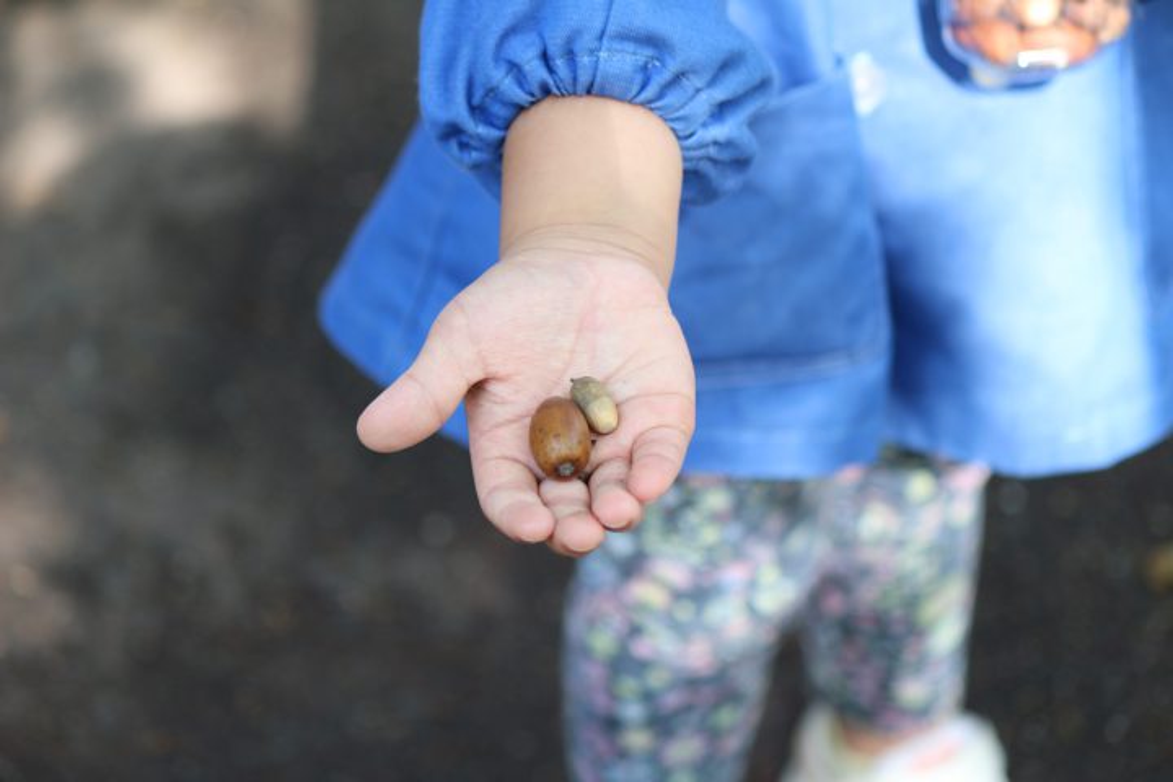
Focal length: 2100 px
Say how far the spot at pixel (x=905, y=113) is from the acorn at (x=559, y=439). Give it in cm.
~16.5 cm
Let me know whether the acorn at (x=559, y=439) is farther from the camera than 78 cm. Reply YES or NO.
NO
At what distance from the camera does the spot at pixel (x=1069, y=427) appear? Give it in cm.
~62.8 cm
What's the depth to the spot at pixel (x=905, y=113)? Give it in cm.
~60.2 cm
